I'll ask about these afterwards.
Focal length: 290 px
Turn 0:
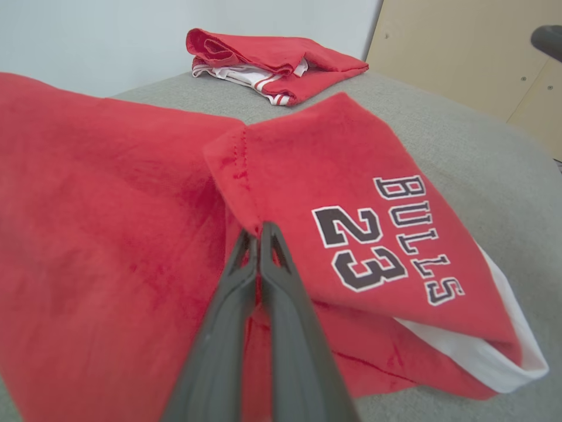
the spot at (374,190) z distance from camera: 139mm
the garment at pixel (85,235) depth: 117mm
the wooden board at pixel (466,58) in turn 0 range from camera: 1008mm
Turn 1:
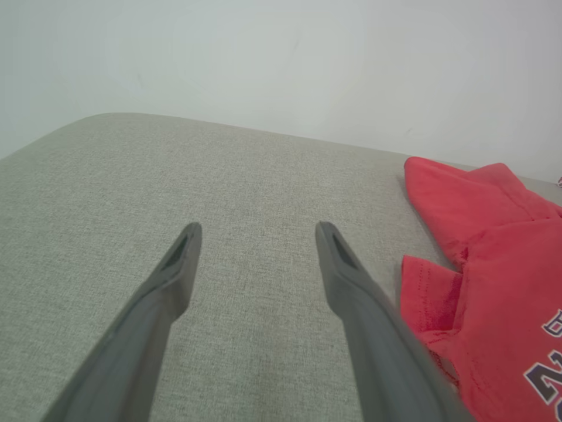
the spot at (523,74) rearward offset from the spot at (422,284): 359mm
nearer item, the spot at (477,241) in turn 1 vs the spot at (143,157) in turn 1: the spot at (477,241) in turn 1
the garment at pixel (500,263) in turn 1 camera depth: 213mm
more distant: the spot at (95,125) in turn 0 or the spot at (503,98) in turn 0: the spot at (503,98) in turn 0
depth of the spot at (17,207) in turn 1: 224mm
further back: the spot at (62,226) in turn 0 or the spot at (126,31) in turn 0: the spot at (126,31) in turn 0
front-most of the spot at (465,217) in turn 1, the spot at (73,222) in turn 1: the spot at (73,222) in turn 1
